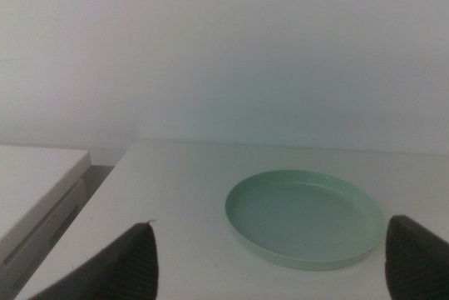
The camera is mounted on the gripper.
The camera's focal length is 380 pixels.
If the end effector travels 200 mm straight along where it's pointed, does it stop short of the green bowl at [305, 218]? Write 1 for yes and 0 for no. 1
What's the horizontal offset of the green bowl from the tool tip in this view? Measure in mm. Probably 54 mm to the right.
